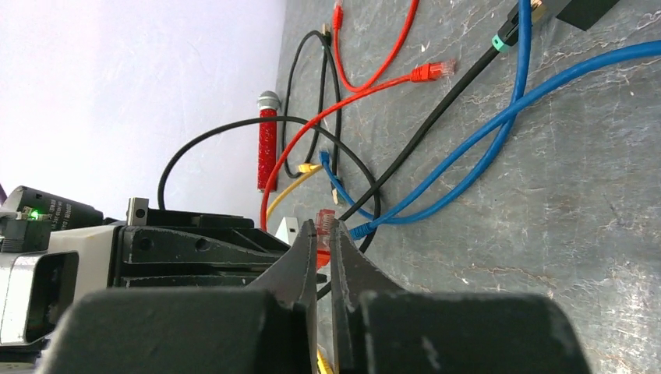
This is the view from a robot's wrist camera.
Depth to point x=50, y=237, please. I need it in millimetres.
185 millimetres
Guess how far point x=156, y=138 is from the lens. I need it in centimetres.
80.6 centimetres
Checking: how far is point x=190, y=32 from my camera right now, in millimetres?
807 millimetres
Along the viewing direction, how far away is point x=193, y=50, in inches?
32.1 inches
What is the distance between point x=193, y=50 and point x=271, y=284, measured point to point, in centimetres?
87.7 centimetres
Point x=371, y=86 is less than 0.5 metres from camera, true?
Yep
